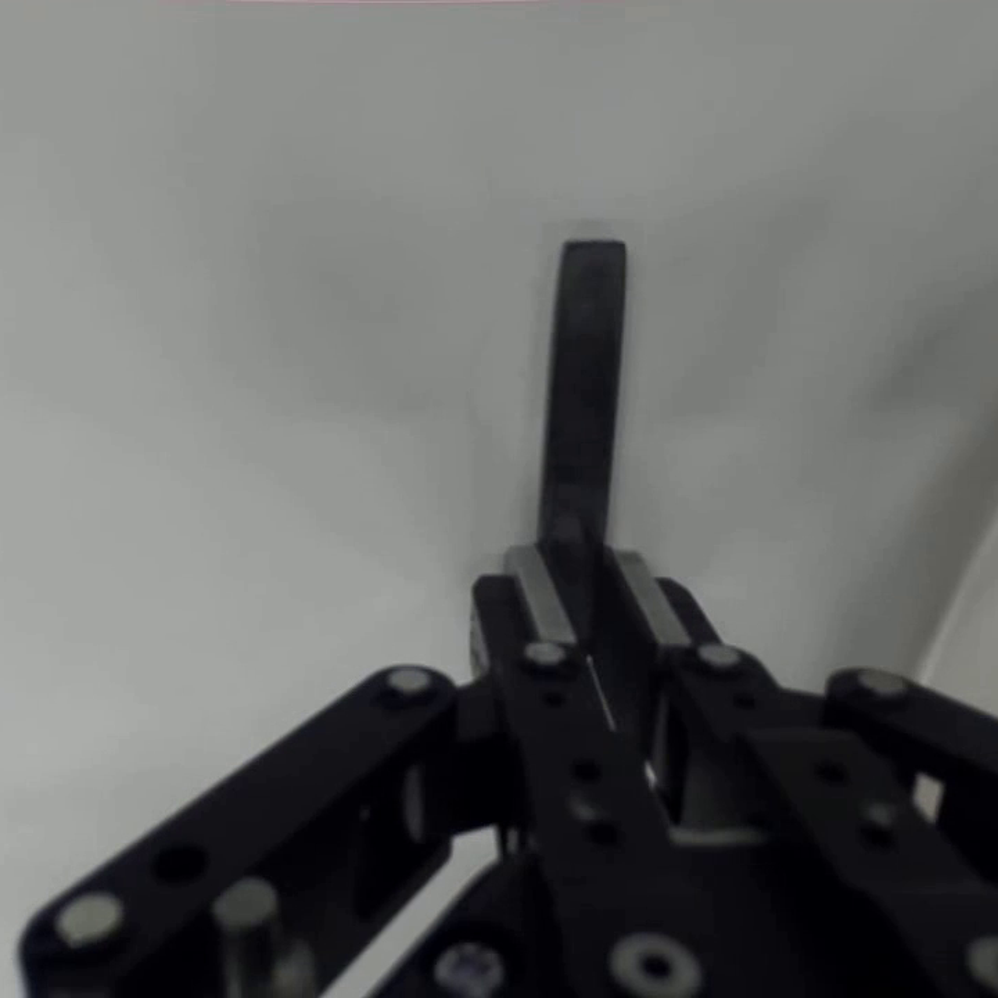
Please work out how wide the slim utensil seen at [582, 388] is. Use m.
0.012 m

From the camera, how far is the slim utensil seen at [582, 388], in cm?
15.9 cm

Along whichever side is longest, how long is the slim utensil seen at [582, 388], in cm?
5.3 cm

